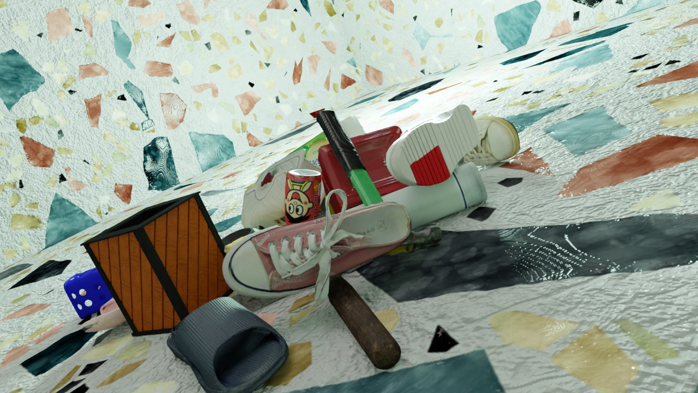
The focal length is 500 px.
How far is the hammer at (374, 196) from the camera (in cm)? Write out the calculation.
Edges: (312, 114), (431, 246)
Physical span parallel to the image plane ≈ 27.2 cm
Span in the image = √((431 − 312)² + (246 − 114)²) = 178 px
Depth = focal length × physical span / span in the image = 500 × 27.2 / 178 = 76.4 cm
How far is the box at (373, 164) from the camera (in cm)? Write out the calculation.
Edges: (317, 156), (401, 133)
Physical span parallel to the image plane ≈ 15.3 cm
Span in the image = √((401 − 317)² + (156 − 133)²) = 87 px
Depth = focal length × physical span / span in the image = 500 × 15.3 / 87 = 87.9 cm
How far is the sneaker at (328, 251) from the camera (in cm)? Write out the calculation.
Edges: (238, 292), (403, 205)
Physical span parallel to the image plane ≈ 22.2 cm
Span in the image = √((403 − 238)² + (292 − 205)²) = 187 px
Depth = focal length × physical span / span in the image = 500 × 22.2 / 187 = 59.4 cm
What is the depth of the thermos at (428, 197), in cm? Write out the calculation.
Edges: (383, 201), (475, 165)
Physical span parallel to the image plane ≈ 15.3 cm
Span in the image = √((475 − 383)² + (201 − 165)²) = 99 px
Depth = focal length × physical span / span in the image = 500 × 15.3 / 99 = 77.3 cm
